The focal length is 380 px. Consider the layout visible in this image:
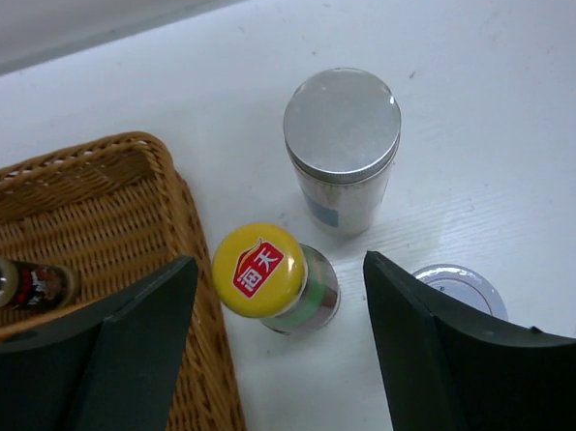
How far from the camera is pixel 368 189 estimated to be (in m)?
0.204

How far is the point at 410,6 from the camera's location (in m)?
0.369

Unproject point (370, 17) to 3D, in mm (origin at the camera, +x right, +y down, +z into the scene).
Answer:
(81, -196, 372)

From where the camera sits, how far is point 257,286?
5.05 inches

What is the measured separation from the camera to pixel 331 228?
0.955ft

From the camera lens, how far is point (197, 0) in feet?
1.375

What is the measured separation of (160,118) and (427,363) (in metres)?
0.359

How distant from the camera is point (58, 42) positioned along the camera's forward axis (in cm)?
43.6

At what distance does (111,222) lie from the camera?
1.126 ft

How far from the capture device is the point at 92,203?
0.350 m

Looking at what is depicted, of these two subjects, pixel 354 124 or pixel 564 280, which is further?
pixel 564 280

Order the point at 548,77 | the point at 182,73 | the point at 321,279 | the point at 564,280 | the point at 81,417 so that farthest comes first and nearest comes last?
the point at 182,73, the point at 548,77, the point at 564,280, the point at 321,279, the point at 81,417

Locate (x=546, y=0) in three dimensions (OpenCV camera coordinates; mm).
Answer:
(243, -202, 350)

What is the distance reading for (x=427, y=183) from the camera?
321mm

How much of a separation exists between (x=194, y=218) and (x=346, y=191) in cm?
16.7

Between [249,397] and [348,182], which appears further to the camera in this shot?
[249,397]

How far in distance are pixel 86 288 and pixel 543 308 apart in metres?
0.374

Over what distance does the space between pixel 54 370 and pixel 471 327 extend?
2.99 inches

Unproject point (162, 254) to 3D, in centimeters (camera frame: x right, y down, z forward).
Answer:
(-10.8, 3.4, 32.7)

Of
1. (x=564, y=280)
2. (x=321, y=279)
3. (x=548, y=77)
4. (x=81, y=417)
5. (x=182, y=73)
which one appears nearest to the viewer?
(x=81, y=417)

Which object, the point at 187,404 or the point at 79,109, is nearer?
the point at 187,404

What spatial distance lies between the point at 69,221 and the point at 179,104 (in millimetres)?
151

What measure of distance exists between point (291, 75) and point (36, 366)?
35.0 cm
